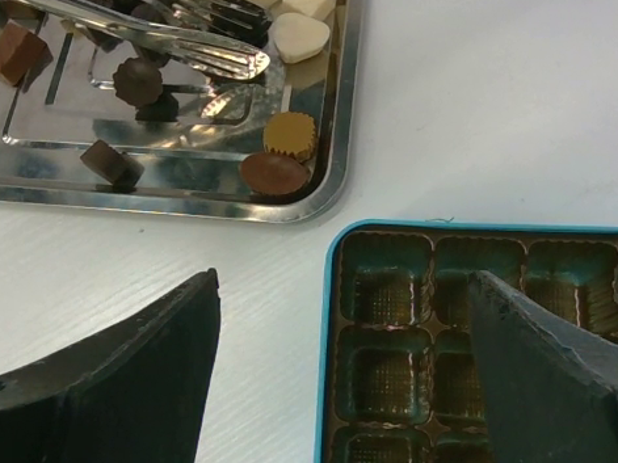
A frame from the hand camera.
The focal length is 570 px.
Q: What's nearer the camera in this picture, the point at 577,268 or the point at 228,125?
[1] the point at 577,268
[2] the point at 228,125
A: 1
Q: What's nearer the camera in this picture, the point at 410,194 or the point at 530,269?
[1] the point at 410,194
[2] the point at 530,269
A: 2
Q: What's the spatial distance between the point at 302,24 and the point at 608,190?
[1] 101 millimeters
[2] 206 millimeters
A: 2
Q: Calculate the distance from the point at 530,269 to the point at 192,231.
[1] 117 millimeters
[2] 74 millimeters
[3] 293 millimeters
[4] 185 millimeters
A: 4
